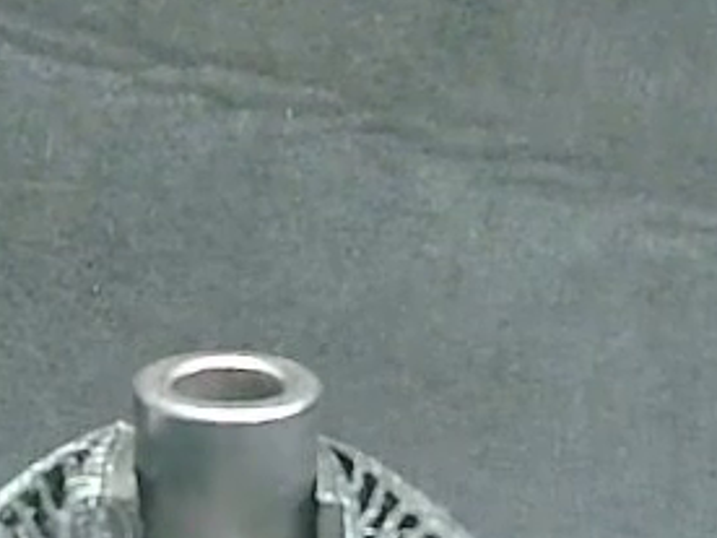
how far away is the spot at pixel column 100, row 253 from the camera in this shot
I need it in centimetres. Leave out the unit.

27.8

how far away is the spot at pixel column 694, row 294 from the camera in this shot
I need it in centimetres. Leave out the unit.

30.1

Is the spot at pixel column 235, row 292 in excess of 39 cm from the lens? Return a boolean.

False

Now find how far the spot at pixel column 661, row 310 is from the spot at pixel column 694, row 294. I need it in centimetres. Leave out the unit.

1.0

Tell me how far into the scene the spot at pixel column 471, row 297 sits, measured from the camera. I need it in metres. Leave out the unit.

0.291

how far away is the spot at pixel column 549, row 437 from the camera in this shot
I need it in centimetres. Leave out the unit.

28.9

